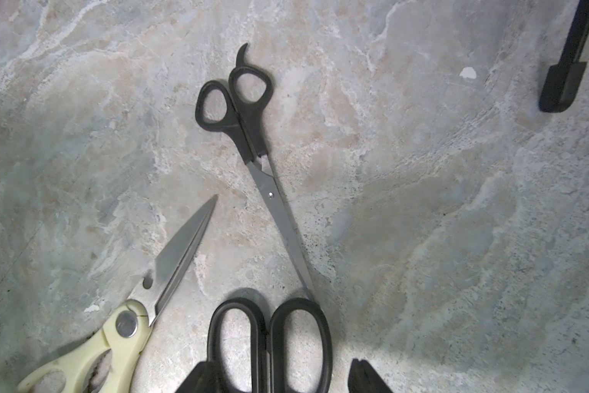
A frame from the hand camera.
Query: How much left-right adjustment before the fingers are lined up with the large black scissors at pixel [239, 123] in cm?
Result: left: 2.5
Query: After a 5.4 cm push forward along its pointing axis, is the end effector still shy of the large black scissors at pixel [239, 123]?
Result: Yes.
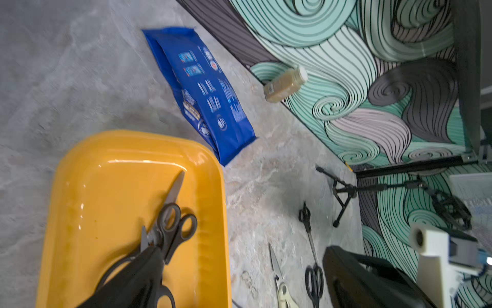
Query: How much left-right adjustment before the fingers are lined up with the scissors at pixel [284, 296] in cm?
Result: right: 8.6
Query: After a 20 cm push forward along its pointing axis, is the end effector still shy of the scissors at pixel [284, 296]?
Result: No.
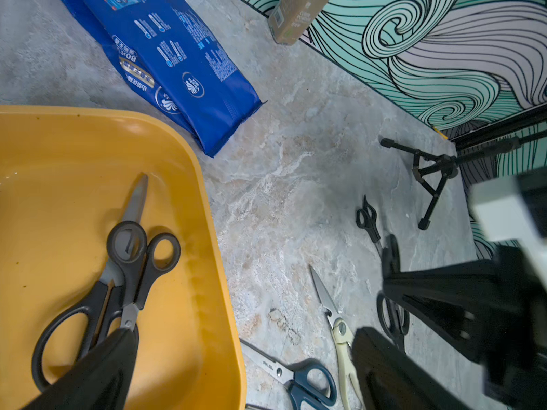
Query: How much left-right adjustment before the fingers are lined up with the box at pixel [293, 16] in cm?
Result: right: 7.1
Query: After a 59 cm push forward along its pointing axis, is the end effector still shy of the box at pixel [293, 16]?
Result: No.
